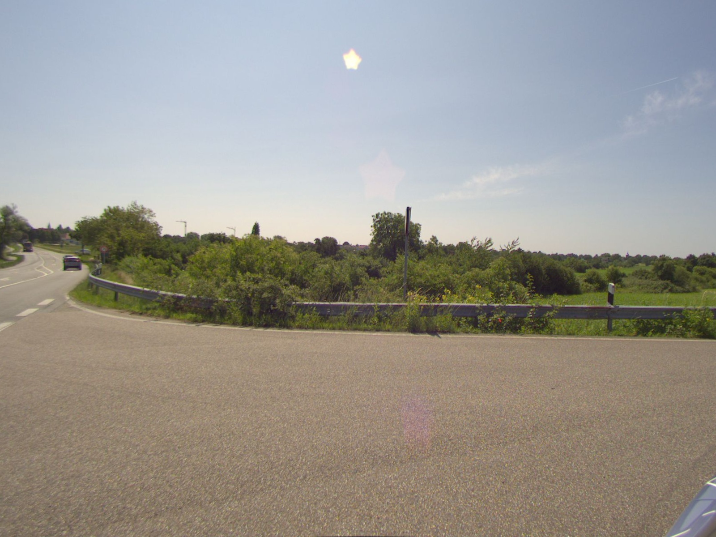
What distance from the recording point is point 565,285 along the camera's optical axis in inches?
3120

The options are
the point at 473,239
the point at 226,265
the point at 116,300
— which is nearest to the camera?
the point at 116,300

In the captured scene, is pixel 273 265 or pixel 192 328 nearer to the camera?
pixel 192 328

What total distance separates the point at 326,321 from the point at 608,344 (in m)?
5.66

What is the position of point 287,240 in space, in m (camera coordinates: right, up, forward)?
(-2.67, 1.02, 16.77)

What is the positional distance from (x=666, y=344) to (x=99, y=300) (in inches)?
611

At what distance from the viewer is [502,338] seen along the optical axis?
28.4 feet

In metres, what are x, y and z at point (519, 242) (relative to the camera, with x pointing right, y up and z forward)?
(25.12, 3.86, 68.50)

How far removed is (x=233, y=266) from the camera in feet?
51.9

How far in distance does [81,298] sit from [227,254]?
523 centimetres

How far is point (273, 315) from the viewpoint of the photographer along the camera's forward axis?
33.7 feet

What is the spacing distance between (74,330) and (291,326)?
14.7 feet

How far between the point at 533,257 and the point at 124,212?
59807 mm

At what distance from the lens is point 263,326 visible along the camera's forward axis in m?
9.91

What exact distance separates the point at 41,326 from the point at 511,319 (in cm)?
1038

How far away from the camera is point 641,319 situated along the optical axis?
406 inches

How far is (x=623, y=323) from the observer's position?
1062 centimetres

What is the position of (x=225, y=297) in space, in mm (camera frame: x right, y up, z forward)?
(-3200, -675, 10781)

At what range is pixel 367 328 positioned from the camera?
9616mm

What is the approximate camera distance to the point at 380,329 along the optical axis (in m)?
9.58

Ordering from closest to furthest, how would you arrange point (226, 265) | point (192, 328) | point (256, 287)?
point (192, 328) < point (256, 287) < point (226, 265)

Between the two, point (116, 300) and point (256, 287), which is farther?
point (116, 300)
